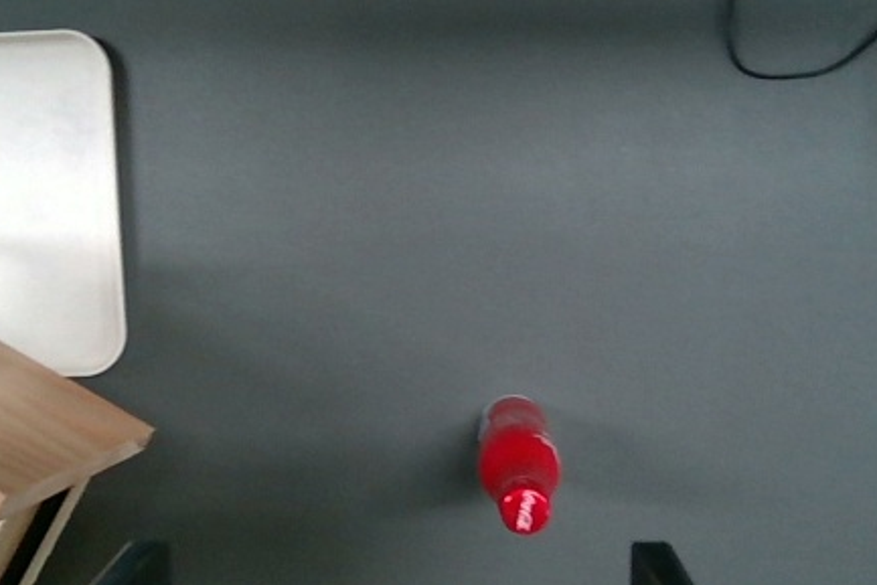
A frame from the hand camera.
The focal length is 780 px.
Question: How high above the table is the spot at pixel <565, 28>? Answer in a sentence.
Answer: It's 0 millimeters up.

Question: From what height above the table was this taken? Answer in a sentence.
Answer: The camera is at 607 millimeters.

